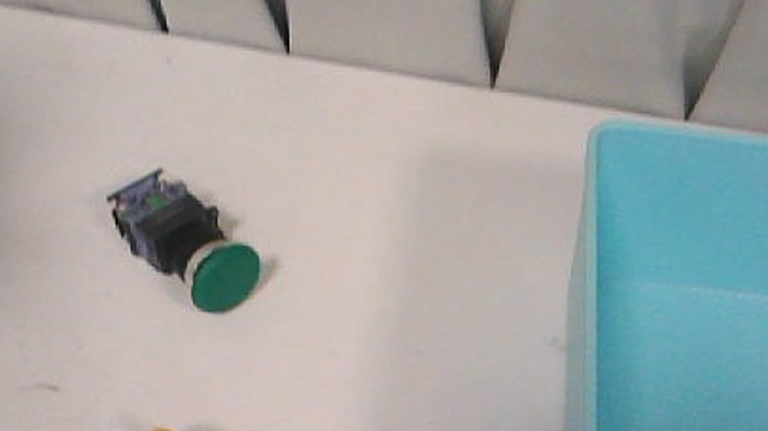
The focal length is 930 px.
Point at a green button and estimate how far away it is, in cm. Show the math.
Pixel: (226, 276)
Opposite edges: (196, 306), (252, 250)
Size in pixels = sqrt((252 - 196)^2 + (306 - 250)^2) = 79 px
Physical size: about 3.7 cm
Distance = focal length * physical size / size in pixels = 930 * 3.7 / 79 = 43.6 cm
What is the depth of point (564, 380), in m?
0.442
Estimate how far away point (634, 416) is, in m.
0.428
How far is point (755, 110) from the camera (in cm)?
53.5
